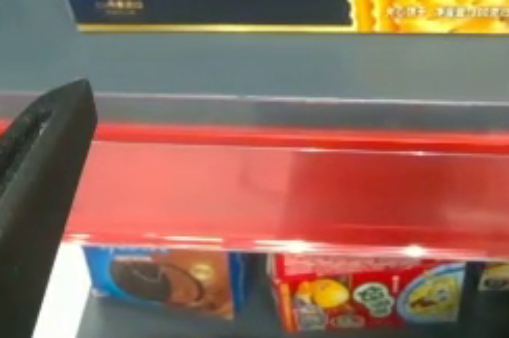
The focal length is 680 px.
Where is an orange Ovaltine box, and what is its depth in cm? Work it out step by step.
Pixel: (339, 293)
Endpoints: (273, 292), (462, 292)
Apparent size = 462 - 273 = 189 px
True size ≈ 14.7 cm
Distance from the camera = focal length × true size / apparent size = 680 × 14.7 / 189 = 52.9 cm
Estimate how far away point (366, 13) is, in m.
0.208
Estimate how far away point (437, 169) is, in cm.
19.2
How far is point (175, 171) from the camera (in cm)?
19.8
